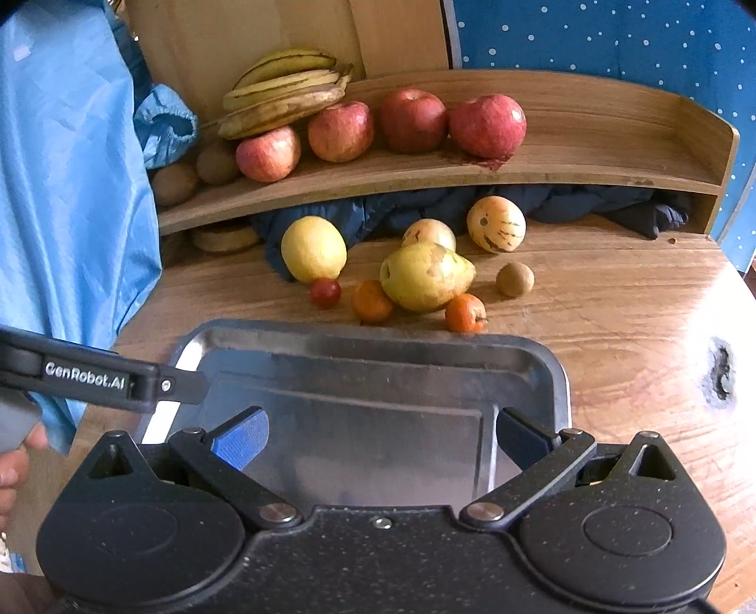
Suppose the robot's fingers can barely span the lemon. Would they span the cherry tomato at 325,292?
Yes
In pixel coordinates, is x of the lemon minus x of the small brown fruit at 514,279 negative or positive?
Negative
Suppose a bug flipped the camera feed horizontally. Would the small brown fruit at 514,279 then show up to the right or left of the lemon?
Left
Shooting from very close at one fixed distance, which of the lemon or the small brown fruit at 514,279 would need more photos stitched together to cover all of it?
The lemon
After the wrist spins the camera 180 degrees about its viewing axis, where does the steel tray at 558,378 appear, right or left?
Left
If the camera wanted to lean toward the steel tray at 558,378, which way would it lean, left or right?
Right
